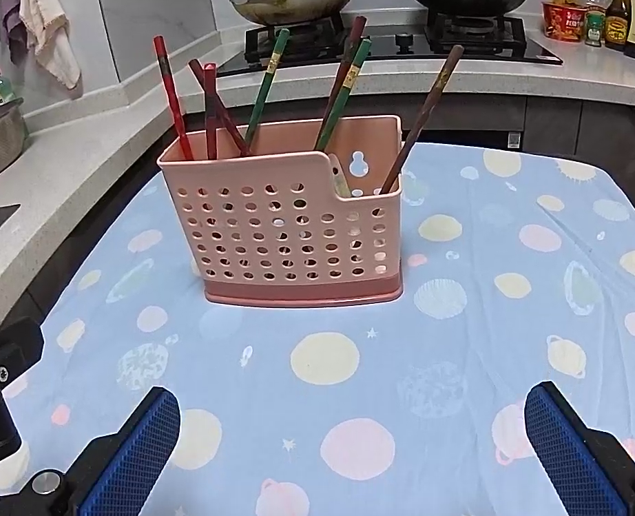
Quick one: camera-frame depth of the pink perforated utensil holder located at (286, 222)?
about 0.325m
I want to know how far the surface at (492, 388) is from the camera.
about 0.283m
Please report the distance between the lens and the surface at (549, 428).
about 0.091m
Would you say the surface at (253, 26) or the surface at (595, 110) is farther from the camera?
the surface at (253, 26)
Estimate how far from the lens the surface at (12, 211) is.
about 0.518m
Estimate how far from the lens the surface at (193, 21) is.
about 1.088m
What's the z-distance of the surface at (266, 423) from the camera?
about 0.290m
